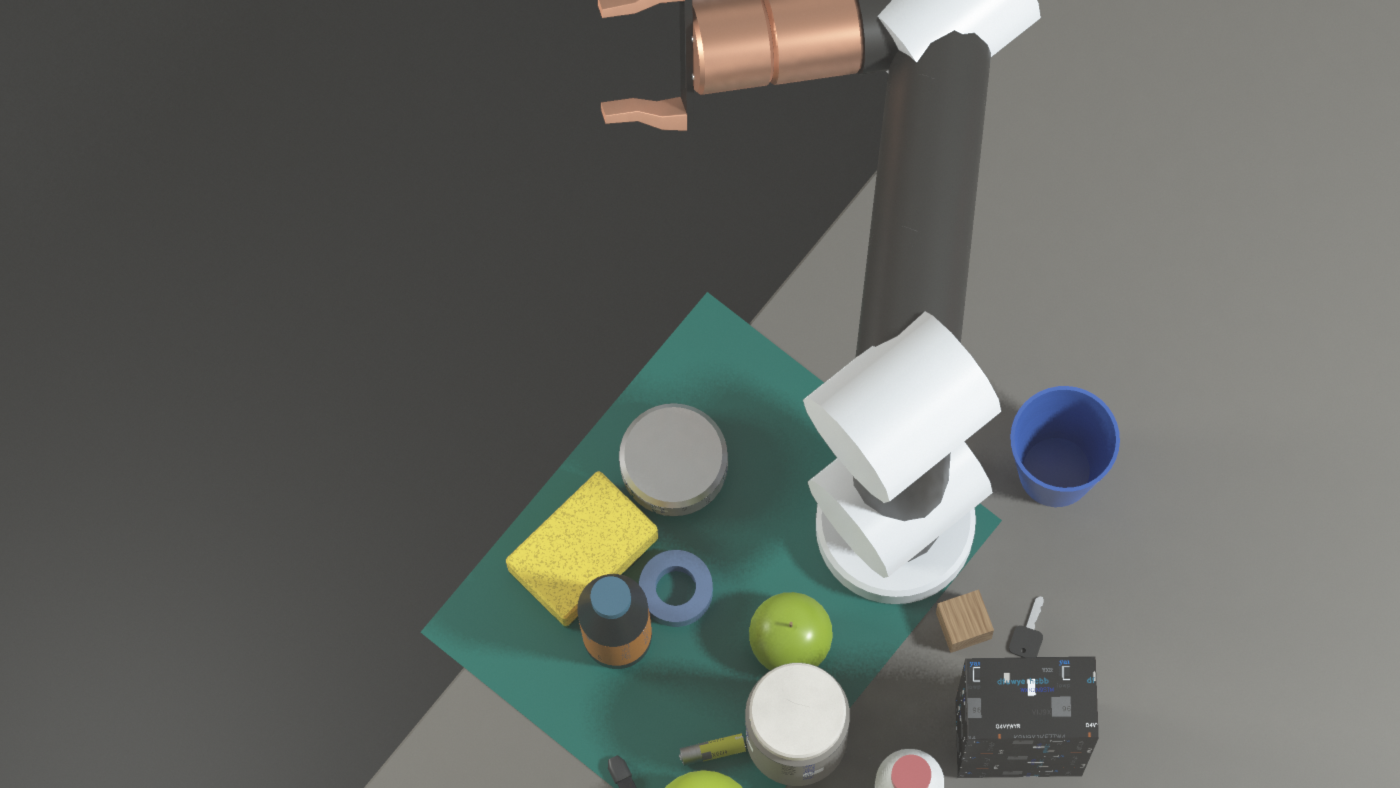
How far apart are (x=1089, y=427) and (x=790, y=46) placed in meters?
0.436

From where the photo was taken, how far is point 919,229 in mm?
2893

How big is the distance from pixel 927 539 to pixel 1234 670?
29.3 centimetres

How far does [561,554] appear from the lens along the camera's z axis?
3178 millimetres

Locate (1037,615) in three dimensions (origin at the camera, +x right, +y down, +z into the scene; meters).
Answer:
(0.264, 0.174, 3.194)

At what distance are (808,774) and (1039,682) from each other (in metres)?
0.210

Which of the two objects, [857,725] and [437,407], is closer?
[857,725]

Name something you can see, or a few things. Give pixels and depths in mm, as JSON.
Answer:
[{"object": "key", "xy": [1028, 634], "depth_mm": 3190}]

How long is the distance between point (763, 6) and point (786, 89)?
1.248 metres

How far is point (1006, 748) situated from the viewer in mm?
3040

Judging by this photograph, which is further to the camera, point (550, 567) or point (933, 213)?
point (550, 567)

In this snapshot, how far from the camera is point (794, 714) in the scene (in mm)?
3063

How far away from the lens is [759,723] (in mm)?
3062

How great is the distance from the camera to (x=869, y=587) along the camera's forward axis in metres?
3.170

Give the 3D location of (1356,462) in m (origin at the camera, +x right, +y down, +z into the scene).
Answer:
(0.519, 0.054, 3.226)

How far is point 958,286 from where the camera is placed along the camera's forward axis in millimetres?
2894

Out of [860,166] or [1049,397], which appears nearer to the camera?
[1049,397]

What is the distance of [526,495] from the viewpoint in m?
4.090
